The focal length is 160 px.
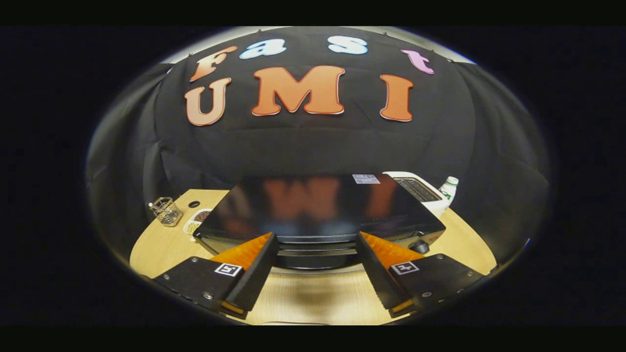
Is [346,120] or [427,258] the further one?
[346,120]

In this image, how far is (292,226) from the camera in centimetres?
19.4

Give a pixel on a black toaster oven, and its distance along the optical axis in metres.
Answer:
[318,205], 0.240 metres

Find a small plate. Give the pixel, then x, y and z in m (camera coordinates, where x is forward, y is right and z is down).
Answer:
(191,228), at (0.390, -0.415, 0.174)

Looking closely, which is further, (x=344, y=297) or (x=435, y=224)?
(x=344, y=297)

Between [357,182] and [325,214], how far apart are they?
0.132 meters

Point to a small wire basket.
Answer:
(167, 211)

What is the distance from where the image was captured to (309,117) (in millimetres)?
585

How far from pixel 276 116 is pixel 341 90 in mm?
288

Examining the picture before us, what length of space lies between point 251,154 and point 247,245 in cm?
62.1

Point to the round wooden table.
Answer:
(156,249)

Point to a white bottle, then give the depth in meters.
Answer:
[448,188], 0.345 meters

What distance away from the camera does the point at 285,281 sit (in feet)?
0.911

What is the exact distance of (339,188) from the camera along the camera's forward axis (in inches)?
11.46

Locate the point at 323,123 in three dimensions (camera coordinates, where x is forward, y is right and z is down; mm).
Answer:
(599, 26, -267)

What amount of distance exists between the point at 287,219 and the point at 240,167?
0.594 m

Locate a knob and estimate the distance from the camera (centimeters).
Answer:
[419,246], 19.0 centimeters

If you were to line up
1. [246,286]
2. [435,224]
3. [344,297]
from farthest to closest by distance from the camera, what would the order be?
[344,297] → [435,224] → [246,286]

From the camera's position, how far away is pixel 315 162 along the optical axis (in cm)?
67.9

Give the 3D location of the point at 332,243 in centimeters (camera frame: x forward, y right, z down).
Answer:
(17.0, 1.8, 8.0)

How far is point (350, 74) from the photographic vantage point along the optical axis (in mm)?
487

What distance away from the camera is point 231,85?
1.612 ft

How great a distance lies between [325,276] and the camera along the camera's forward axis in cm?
30.0
